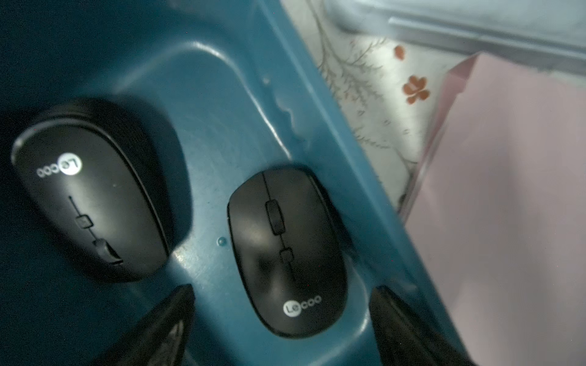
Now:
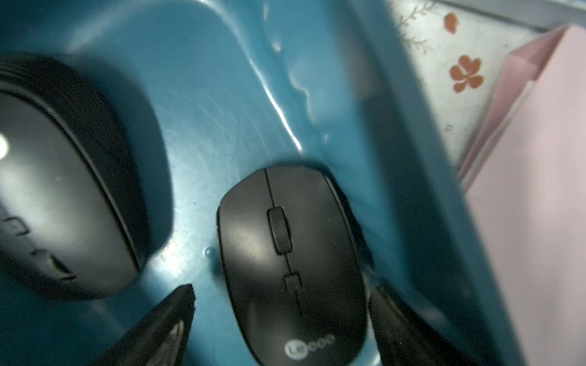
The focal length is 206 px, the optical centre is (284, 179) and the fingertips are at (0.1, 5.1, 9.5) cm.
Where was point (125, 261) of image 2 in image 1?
[159, 248]
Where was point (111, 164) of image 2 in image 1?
[148, 175]
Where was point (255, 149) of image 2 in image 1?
[254, 158]
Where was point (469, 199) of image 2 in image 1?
[425, 186]
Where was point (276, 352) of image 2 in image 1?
[277, 311]
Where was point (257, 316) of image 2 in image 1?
[261, 283]
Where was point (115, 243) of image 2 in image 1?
[152, 234]
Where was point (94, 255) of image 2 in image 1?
[136, 244]
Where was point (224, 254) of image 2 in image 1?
[234, 237]
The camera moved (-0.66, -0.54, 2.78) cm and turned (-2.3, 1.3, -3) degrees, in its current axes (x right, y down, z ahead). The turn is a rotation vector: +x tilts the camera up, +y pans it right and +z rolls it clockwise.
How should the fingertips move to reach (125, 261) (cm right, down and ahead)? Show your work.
Same point in image 1: (159, 248)
Lens distortion: small
With the camera's turn undone = (159, 248) rotated by (2.3, -1.3, 3) degrees = (151, 233)
Parallax in y = 233 - 261 = -28 px
Pixels from centre = 233 - 179 = 54 px
Depth = (focal length * move down - pixels from centre * move ahead) / parallax = (206 * (-0.54) - 54 * 2.78) / (-28) = (-111.24 - 150.12) / (-28) = -261.36 / (-28) = 9.3 cm
Right of the camera ~ -7.2 cm
Down from the camera ~ 3.5 cm
From the fingertips = (right, down, depth) - fingertips = (-7.2, 3.5, 9.3) - (0.1, 5.1, 9.5) = (-7.3, -1.6, -0.2) cm
Is that point where the fingertips would close? no
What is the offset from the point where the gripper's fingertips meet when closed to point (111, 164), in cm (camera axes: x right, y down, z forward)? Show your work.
Same point in image 1: (148, 175)
Lens distortion: small
With the camera's turn undone = (148, 175) rotated by (2.3, -1.3, 3) degrees = (141, 159)
Parallax in x = 141 - 111 = 30 px
Pixels from centre = 141 - 284 = -143 px
Depth = (focal length * move right - pixels from centre * move ahead) / parallax = (206 * (-0.66) - (-143) * 2.78) / 30 = (-135.96 - (-397.54)) / 30 = 261.58 / 30 = 8.7 cm
Right of the camera = (x - centre x) * depth / focal length = (111 - 284) * 8.7 / 206 = -7.3 cm
Down from the camera = (y - centre y) * depth / focal length = (164 - 179) * 8.7 / 206 = -0.6 cm
From the fingertips = (right, down, depth) - fingertips = (-7.3, -0.6, 8.7) - (0.1, 5.1, 9.5) = (-7.4, -5.7, -0.8) cm
Is that point where the fingertips would close? no
